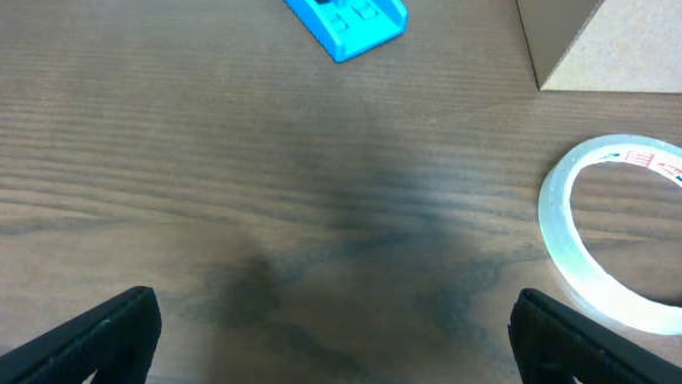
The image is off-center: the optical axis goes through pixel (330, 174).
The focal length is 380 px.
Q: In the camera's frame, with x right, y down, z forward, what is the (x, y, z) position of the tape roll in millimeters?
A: (130, 58, 154)
